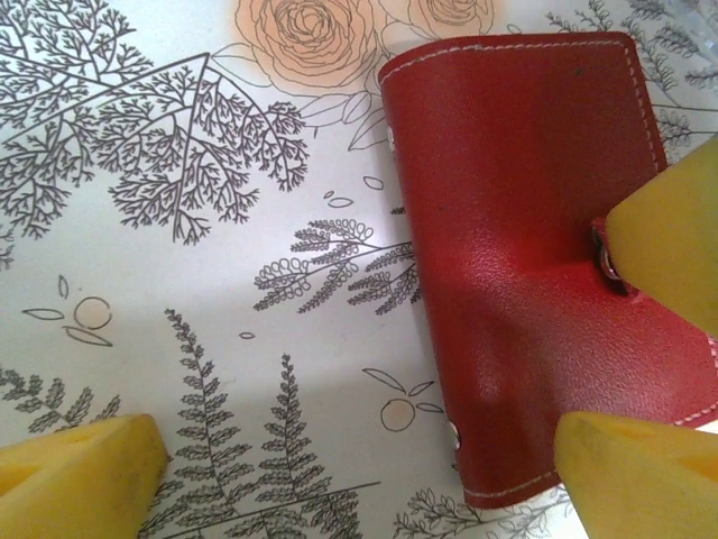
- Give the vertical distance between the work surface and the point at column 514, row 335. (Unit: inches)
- It's 0.6 inches up.
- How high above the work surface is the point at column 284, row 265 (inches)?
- Its height is 0.0 inches.
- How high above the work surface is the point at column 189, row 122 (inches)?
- It's 0.0 inches up.
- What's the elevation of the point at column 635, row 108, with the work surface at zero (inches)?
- It's 0.6 inches up.
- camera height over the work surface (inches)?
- The camera is at 4.2 inches.
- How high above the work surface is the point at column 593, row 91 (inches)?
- Its height is 0.7 inches.
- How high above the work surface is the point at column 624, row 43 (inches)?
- Its height is 0.7 inches.
